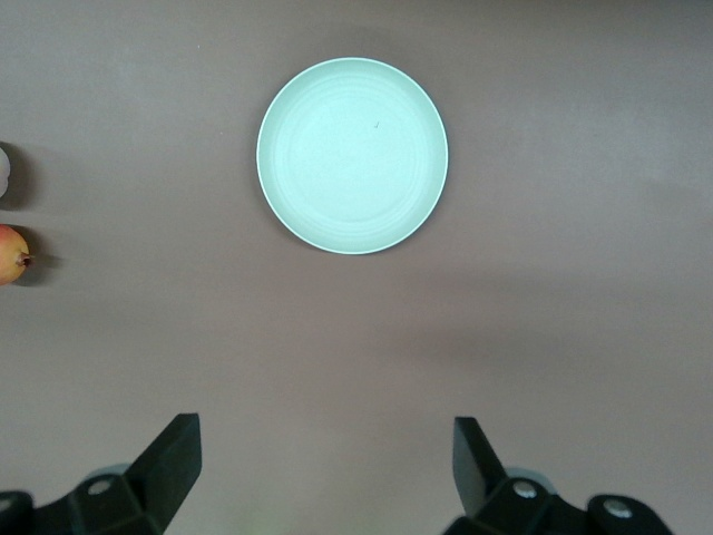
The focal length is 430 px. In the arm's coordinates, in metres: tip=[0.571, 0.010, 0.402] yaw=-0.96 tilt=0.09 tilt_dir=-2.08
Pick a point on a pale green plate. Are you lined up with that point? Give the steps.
Pale green plate: pixel (352, 145)
Spot straight below the gripper: (335, 253)
Offset right in the image ~ 0.023 m
Offset up in the image ~ 0.134 m
Image right, in the arm's axes = (cos(yaw), sin(yaw)) = (cos(-0.96), sin(-0.96)) = (0.574, -0.819)
Image up, in the arm's axes = (-sin(yaw), cos(yaw)) = (0.819, 0.574)
Move = offset right * image right + offset up * image up = 0.023 * (0.574, -0.819) + 0.134 * (0.819, 0.574) = (0.123, 0.058) m
Target = tip + move = (0.571, 0.010) + (0.123, 0.058) = (0.694, 0.068) m
Distance to move = sqrt(0.123**2 + 0.058**2) = 0.136 m
Lined up (within 0.02 m)? 0.136 >= 0.02, so no
